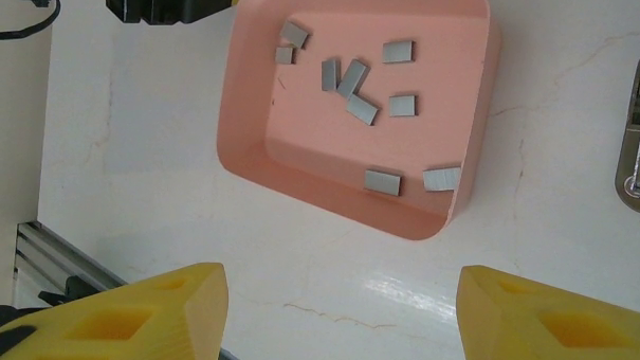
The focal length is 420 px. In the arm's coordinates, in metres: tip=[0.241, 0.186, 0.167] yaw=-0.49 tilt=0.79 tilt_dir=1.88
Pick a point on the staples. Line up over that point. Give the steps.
Staples: pixel (354, 83)
Spot straight below the gripper: (512, 213)
Error right in the image ≈ -0.095 m
Error up in the image ≈ 0.078 m
Image right, in the arm's axes = (cos(yaw), sin(yaw)) = (cos(-0.49), sin(-0.49)) = (0.882, -0.471)
Image up, in the arm's axes = (-sin(yaw), cos(yaw)) = (0.471, 0.882)
Move = error right * image right + error up * image up = -0.095 * (0.882, -0.471) + 0.078 * (0.471, 0.882) = (-0.047, 0.114) m
Goal = tip + move = (0.241, 0.186) + (-0.047, 0.114) = (0.194, 0.300) m
Distance to move = sqrt((-0.047)^2 + 0.114^2) = 0.123 m
Lined up before the move (within 0.02 m)? 0.123 >= 0.02, so no
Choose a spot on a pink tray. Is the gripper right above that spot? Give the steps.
Pink tray: pixel (245, 104)
Spot straight below the gripper: (512, 213)
Error right in the image ≈ -0.180 m
Error up in the image ≈ 0.068 m
Image right, in the arm's axes = (cos(yaw), sin(yaw)) = (cos(-0.49), sin(-0.49)) = (0.882, -0.471)
Image up, in the arm's axes = (-sin(yaw), cos(yaw)) = (0.471, 0.882)
Move = error right * image right + error up * image up = -0.180 * (0.882, -0.471) + 0.068 * (0.471, 0.882) = (-0.127, 0.145) m
Goal = tip + move = (0.241, 0.186) + (-0.127, 0.145) = (0.114, 0.331) m
Distance to move = sqrt((-0.127)^2 + 0.145^2) = 0.193 m
Lined up (within 0.02 m)? 0.193 >= 0.02, so no
